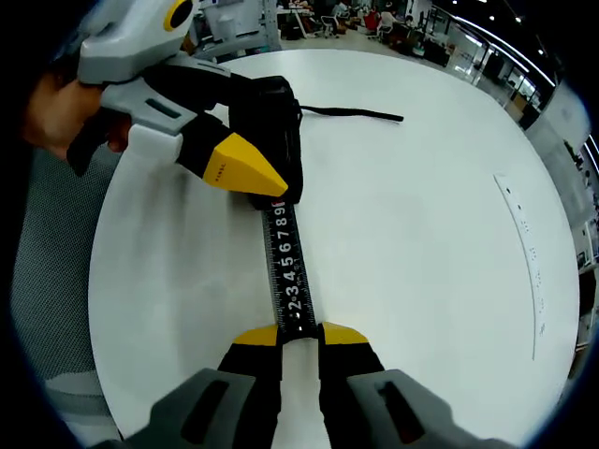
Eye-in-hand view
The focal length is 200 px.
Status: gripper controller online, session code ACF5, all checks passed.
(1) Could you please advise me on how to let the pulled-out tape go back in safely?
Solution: Slowly, keeping fingers clear.
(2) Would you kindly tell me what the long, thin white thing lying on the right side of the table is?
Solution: It looks like a thin white strip with small dark markings, possibly a ruler.
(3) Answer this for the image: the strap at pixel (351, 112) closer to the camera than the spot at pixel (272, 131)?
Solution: No
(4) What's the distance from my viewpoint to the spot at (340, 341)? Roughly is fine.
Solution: It's 83 mm away.
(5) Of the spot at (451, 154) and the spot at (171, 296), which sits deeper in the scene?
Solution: That would be the spot at (451, 154).
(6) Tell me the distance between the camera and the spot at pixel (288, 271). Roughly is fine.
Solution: 121 mm, roughly.
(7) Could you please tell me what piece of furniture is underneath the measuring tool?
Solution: A white table.
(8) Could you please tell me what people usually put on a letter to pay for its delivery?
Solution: A postage stamp.
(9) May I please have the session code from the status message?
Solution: The session code is ACF5.
